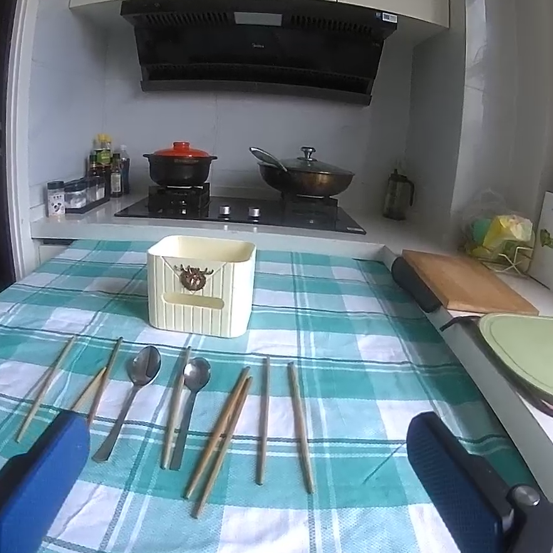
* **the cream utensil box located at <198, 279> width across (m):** 0.16
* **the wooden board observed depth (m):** 0.68
